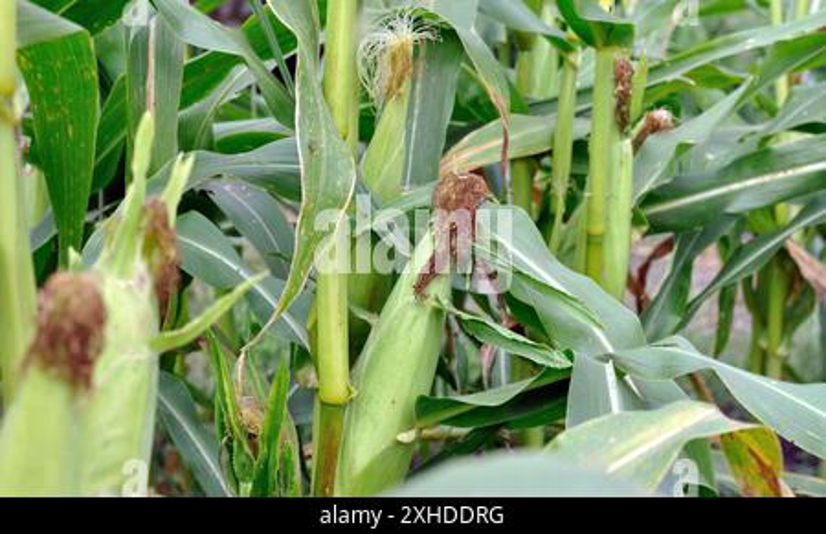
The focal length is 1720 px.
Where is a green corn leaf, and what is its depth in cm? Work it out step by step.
Pixel: (516, 479)
Opposite edges: (393, 490), (648, 492)
Apparent size = √((648 − 393)² + (492 − 490)²) = 255 px
Real size ≈ 14.2 cm
Distance = focal length × real size ÷ apparent size = 1720 × 14.2 ÷ 255 = 95.8 cm
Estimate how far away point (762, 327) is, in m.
2.647
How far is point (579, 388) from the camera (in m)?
1.549
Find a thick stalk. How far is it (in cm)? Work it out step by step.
Pixel: (601, 162)
Opposite edges: (593, 279), (606, 48)
Apparent size = √((606 − 593)² + (279 − 48)²) = 231 px
Real size ≈ 25.0 cm
Distance = focal length × real size ÷ apparent size = 1720 × 25.0 ÷ 231 = 186.1 cm
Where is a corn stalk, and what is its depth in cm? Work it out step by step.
Pixel: (564, 145)
Opposite edges: (555, 252), (573, 50)
Apparent size = √((573 − 555)² + (252 − 50)²) = 203 px
Real size ≈ 23.4 cm
Distance = focal length × real size ÷ apparent size = 1720 × 23.4 ÷ 203 = 198.3 cm
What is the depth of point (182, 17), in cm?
167.3
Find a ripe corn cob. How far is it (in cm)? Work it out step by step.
Pixel: (402, 351)
Opposite edges: (355, 494), (468, 175)
Apparent size = √((468 − 355)² + (494 − 175)²) = 338 px
Real size ≈ 30.3 cm
Distance = focal length × real size ÷ apparent size = 1720 × 30.3 ÷ 338 = 154.2 cm
